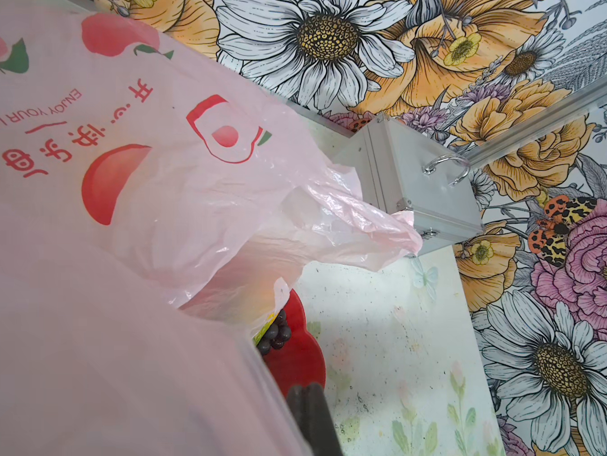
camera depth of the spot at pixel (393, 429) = 48.4cm
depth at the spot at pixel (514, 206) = 77.5cm
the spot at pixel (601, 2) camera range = 50.3cm
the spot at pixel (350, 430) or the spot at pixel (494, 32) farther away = The spot at pixel (494, 32)
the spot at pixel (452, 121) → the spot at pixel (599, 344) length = 53.9cm
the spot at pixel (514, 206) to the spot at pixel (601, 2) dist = 40.5cm
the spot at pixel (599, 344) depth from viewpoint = 61.4cm
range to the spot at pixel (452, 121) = 73.4cm
